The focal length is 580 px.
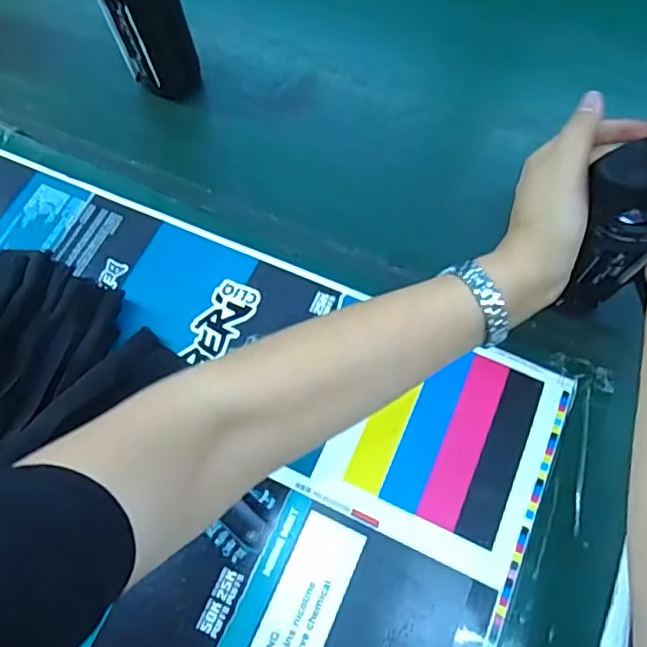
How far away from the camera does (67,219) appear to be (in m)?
0.485

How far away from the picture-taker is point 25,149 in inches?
19.93

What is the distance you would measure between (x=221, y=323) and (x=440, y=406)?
0.582ft

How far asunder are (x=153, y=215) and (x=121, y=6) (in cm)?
16.6

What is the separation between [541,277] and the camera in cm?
34.7

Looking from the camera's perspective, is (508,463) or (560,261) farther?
(508,463)

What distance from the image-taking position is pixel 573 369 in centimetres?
43.2

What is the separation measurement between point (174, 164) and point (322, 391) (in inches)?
11.97

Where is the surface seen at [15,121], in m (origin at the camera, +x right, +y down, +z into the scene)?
(-0.285, -0.187, 0.522)

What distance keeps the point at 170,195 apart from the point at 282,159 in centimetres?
10.8

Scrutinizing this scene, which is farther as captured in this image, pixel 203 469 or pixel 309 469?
pixel 309 469

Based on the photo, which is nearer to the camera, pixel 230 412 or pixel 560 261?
pixel 230 412

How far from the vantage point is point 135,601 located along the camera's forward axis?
0.377 meters

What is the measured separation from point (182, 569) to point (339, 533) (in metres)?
0.106

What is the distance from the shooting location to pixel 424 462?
40.8 cm

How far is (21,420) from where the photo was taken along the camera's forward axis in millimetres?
388

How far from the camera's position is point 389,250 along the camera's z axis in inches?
19.15

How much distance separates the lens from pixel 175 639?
0.369 meters

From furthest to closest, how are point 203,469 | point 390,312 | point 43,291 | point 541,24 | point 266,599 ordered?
point 541,24 > point 43,291 > point 266,599 > point 390,312 > point 203,469

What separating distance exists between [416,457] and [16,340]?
292 millimetres

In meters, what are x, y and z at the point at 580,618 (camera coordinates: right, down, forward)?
(0.160, 0.183, 0.370)

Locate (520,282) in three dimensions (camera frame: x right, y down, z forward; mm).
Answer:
(117, -25, 345)

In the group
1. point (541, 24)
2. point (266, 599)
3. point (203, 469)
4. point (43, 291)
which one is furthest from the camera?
point (541, 24)
